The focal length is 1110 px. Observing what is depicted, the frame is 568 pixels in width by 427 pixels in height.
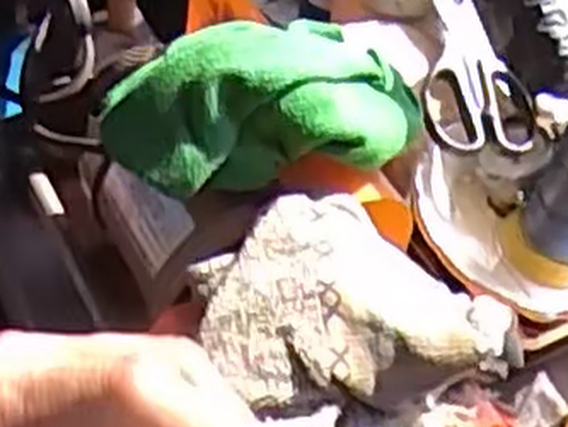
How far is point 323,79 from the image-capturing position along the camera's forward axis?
47.7cm

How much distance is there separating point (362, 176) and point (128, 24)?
28.2 cm

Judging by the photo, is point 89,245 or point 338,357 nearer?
point 338,357

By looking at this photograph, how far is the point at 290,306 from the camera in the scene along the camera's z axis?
0.426 metres

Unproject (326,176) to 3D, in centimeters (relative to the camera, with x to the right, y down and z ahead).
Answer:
(1.9, -1.6, 48.3)

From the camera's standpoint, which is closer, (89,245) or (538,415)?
(89,245)

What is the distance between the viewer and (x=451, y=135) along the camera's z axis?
0.648m

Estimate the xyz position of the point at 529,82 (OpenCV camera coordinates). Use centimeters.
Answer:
(14.8, -7.8, 66.3)

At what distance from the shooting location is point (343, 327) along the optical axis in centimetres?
42.2

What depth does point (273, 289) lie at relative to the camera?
431 millimetres

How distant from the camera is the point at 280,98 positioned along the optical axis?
18.33 inches

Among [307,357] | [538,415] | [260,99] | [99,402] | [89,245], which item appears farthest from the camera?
[538,415]

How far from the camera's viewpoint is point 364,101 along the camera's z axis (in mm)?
492

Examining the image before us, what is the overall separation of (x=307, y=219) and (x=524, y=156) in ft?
0.719

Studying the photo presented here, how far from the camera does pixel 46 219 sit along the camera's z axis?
0.588m

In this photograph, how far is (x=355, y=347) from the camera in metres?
0.420

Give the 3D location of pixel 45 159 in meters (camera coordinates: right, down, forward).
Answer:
(-0.130, -0.029, 0.597)

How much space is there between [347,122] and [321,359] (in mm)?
116

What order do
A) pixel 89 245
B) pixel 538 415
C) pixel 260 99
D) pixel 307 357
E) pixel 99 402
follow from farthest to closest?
pixel 538 415, pixel 89 245, pixel 260 99, pixel 307 357, pixel 99 402

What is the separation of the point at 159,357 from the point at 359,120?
19.8 centimetres

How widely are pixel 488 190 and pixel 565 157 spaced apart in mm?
83

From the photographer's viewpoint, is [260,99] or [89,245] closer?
[260,99]

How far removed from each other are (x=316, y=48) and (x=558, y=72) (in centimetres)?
21.0
